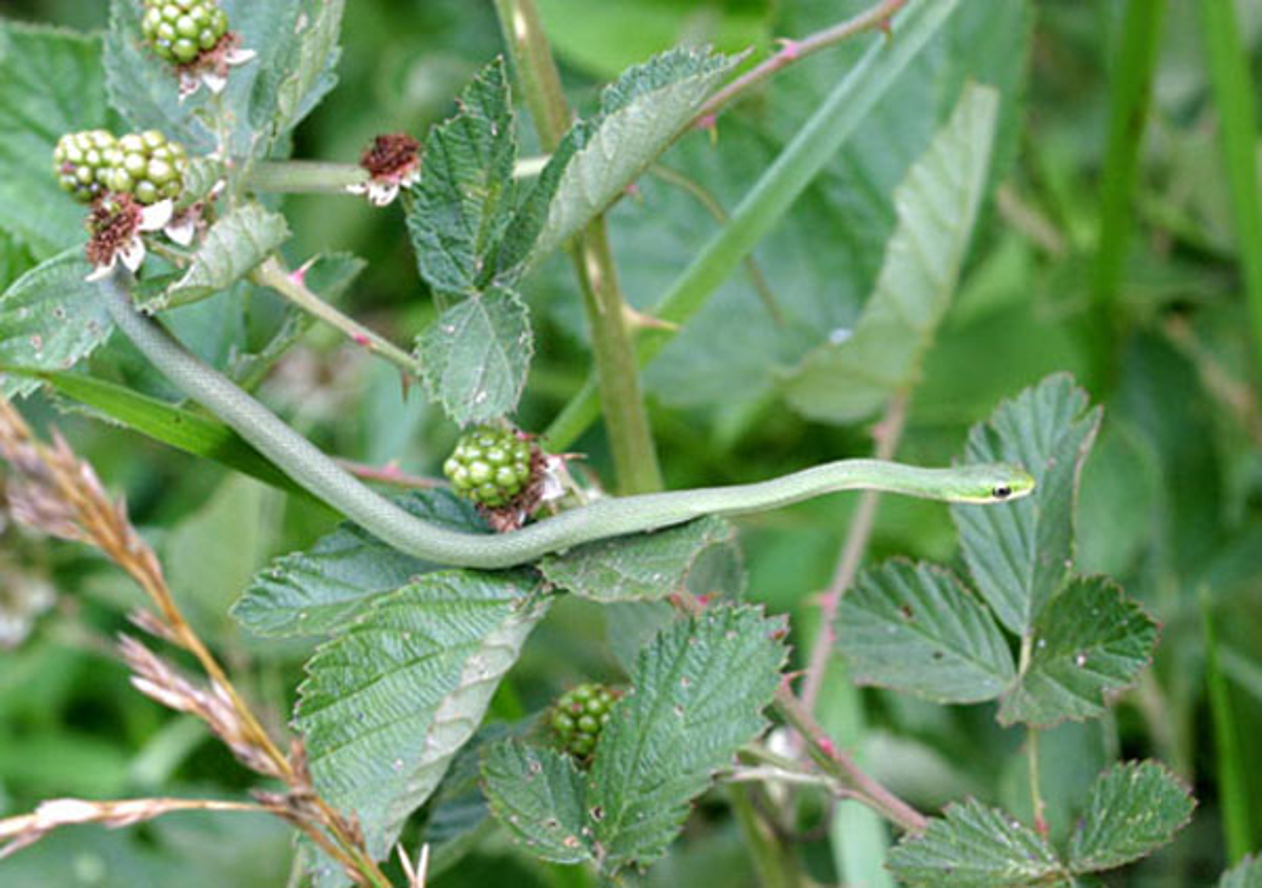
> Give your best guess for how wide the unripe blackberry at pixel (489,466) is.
About 1.1 centimetres.
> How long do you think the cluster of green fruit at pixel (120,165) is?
Looks like 1.8 centimetres.
